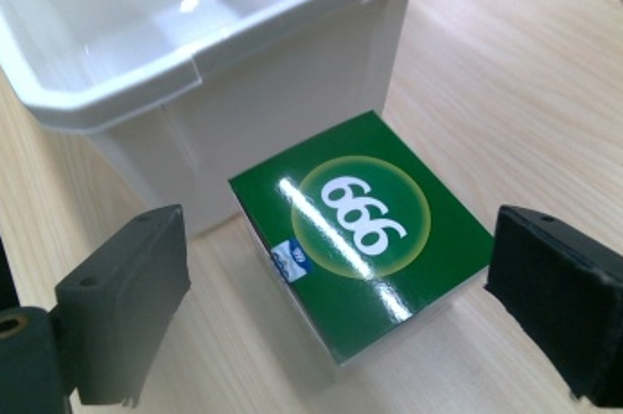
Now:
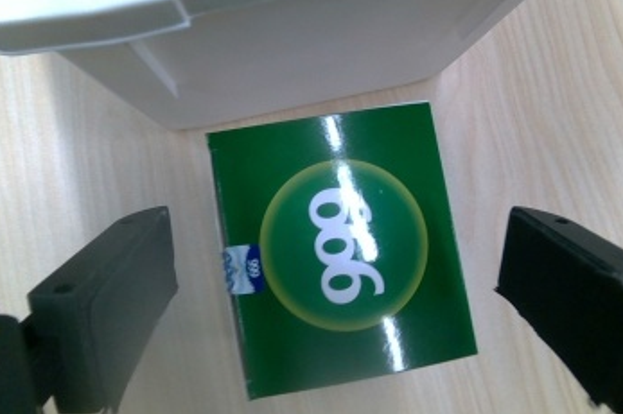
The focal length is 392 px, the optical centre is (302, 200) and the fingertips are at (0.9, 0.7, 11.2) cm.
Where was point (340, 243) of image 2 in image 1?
[356, 212]
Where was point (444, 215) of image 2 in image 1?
[426, 172]
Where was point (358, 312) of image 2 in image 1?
[394, 255]
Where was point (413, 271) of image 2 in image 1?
[421, 214]
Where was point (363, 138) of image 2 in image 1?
[343, 141]
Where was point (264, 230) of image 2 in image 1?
[295, 224]
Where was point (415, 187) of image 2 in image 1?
[395, 161]
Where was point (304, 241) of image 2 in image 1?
[328, 220]
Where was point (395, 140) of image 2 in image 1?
[364, 137]
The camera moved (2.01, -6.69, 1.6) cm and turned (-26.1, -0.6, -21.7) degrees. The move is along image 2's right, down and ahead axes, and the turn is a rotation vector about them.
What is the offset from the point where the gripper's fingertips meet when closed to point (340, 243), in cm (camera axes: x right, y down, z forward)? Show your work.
Match in image 1: (356, 212)
Lens distortion: small
With the camera's turn undone = (356, 212) rotated by (26.1, 0.6, 21.7) degrees = (392, 50)
Shift in y = 50 - 243 = -193 px
Pixels from centre = 50 - 200 = -150 px
Depth = (focal length * move down - pixels from centre * move ahead) / shift = (392 * (-6.69) - (-150) * 1.6) / (-193) = (-2622.48 - (-240)) / (-193) = -2382.48 / (-193) = 12.3 cm
Right of the camera = (x - centre x) * depth / focal length = (340 - 302) * 12.3 / 392 = 1.2 cm
Down from the camera = (y - centre y) * depth / focal length = (243 - 200) * 12.3 / 392 = 1.3 cm
From the fingertips = (right, down, depth) - fingertips = (1.2, 1.3, 12.3) - (0.9, 0.7, 11.2) = (0.3, 0.6, 1.1) cm
Between the fingers? maybe
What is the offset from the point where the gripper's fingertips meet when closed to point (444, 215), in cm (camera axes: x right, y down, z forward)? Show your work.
Match in image 1: (426, 172)
Lens distortion: small
With the camera's turn undone = (426, 172) rotated by (26.1, 0.6, 21.7) degrees = (484, 36)
Shift in y = 36 - 215 = -179 px
Pixels from centre = 36 - 200 = -164 px
Depth = (focal length * move down - pixels from centre * move ahead) / shift = (392 * (-6.69) - (-164) * 1.6) / (-179) = (-2622.48 - (-262.4)) / (-179) = -2360.08 / (-179) = 13.2 cm
Right of the camera = (x - centre x) * depth / focal length = (444 - 302) * 13.2 / 392 = 4.8 cm
Down from the camera = (y - centre y) * depth / focal length = (215 - 200) * 13.2 / 392 = 0.5 cm
From the fingertips = (right, down, depth) - fingertips = (4.8, 0.5, 13.2) - (0.9, 0.7, 11.2) = (3.9, -0.2, 2.0) cm
Between the fingers? no
